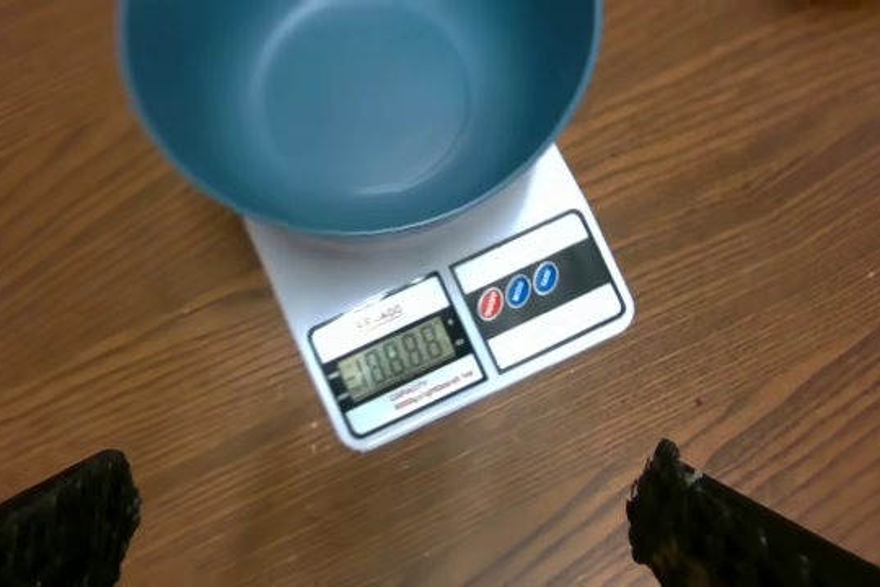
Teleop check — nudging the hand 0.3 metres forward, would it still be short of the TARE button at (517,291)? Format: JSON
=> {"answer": false}
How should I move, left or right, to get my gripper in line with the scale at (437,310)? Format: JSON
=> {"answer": "right"}
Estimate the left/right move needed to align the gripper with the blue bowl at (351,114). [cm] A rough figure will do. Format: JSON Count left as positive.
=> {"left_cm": 2}
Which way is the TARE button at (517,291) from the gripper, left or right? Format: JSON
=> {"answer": "right"}
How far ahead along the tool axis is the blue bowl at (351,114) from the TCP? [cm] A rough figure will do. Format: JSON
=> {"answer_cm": 18}
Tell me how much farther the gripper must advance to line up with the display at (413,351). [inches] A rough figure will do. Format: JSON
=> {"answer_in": 5}
